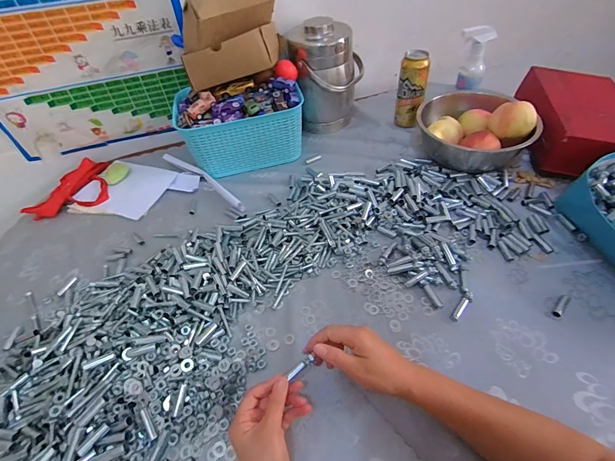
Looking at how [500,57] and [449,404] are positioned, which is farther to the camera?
[500,57]

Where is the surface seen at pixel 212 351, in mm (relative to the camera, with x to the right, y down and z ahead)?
(-140, 177, 481)

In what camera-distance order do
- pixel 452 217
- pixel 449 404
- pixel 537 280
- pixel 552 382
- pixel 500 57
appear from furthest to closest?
1. pixel 500 57
2. pixel 452 217
3. pixel 537 280
4. pixel 552 382
5. pixel 449 404

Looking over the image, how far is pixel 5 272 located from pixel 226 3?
0.655 m

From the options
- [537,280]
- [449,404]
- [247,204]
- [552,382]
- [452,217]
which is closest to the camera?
[449,404]

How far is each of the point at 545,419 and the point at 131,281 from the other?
2.010ft

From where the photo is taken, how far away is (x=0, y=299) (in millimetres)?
581

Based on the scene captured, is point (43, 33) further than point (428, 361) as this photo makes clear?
Yes

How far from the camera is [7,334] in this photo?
1.782 ft

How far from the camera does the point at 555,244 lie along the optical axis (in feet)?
1.856

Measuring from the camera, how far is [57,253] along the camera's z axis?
65.1cm

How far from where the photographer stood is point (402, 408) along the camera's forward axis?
0.408 metres

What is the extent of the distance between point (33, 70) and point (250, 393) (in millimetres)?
790

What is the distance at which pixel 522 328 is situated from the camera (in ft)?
1.571

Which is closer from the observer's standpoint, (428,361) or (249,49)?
(428,361)

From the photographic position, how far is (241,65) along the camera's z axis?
0.662 metres

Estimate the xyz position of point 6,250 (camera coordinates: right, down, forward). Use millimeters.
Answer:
(-612, 41, 666)

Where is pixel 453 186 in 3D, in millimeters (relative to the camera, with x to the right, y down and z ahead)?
(295, -88, 660)

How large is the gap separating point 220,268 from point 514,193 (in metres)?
0.590

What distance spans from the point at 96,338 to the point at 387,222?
50.6cm

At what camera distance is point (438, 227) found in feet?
2.003

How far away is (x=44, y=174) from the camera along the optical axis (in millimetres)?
862

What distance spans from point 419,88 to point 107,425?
2.785 ft
